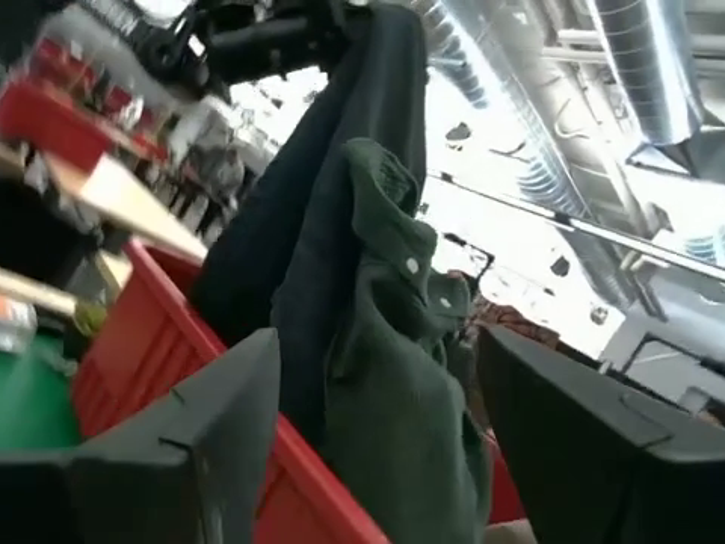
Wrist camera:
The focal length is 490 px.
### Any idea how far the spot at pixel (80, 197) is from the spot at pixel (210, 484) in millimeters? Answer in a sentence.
Going straight from the spot at pixel (80, 197) to the spot at pixel (210, 484) covers 1999 mm.

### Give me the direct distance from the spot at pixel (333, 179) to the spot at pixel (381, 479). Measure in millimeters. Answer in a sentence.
The spot at pixel (333, 179) and the spot at pixel (381, 479) sit about 236 mm from each other.

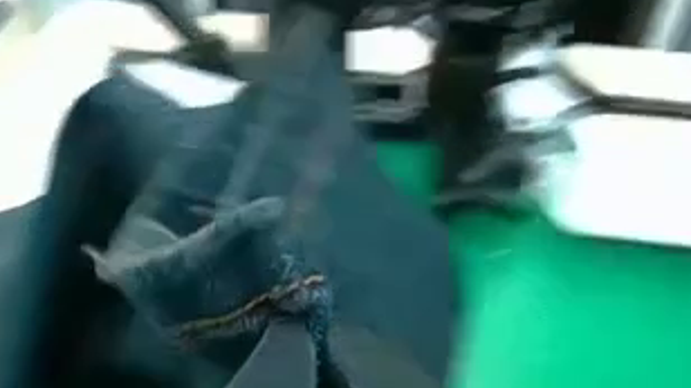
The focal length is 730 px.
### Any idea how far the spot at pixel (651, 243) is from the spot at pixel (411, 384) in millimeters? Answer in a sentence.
Going straight from the spot at pixel (651, 243) to the spot at pixel (411, 384) covers 423 mm.

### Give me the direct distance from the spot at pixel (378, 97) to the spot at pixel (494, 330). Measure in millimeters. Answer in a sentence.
The spot at pixel (378, 97) and the spot at pixel (494, 330) sit about 230 mm from each other.

